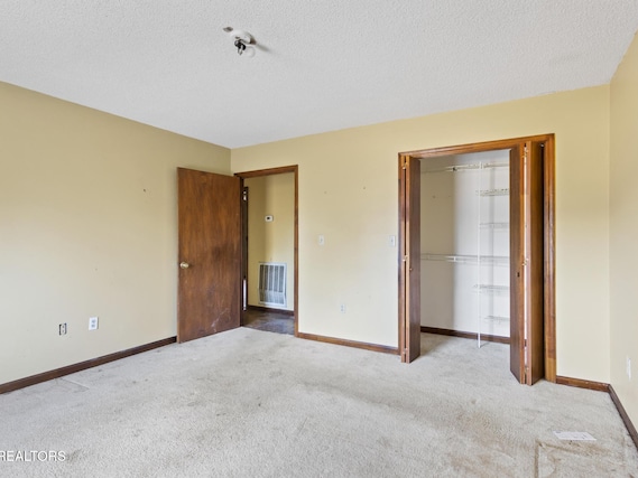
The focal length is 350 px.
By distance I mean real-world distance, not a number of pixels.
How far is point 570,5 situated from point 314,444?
270 cm

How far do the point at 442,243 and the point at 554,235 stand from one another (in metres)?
1.66

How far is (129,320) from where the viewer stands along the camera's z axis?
3.56m

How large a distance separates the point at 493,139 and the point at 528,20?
130 centimetres

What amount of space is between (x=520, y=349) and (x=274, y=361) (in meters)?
2.16

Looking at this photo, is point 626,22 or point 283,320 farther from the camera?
point 283,320

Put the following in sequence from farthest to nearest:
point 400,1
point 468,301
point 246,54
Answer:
point 468,301 → point 246,54 → point 400,1

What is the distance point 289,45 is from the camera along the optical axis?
2133mm

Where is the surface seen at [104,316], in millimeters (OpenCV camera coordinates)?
(-2038, 737, 3352)

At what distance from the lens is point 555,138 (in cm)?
280

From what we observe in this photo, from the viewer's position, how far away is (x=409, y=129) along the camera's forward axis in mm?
3470

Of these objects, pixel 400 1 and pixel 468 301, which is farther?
pixel 468 301

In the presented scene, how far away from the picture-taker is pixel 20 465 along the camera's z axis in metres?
1.85

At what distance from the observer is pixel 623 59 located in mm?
2218

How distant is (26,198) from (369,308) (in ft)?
10.5

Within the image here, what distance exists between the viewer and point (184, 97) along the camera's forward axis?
2.97m

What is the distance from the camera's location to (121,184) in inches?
137

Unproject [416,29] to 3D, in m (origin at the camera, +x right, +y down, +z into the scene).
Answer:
(0.55, -1.18, 1.96)

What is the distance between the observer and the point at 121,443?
6.64 ft

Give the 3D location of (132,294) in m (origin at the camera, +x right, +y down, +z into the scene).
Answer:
(-1.90, 0.57, 3.59)

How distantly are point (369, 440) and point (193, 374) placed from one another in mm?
1705

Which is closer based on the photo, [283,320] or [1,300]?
[1,300]

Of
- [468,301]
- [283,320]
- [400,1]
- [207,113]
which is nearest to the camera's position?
[400,1]
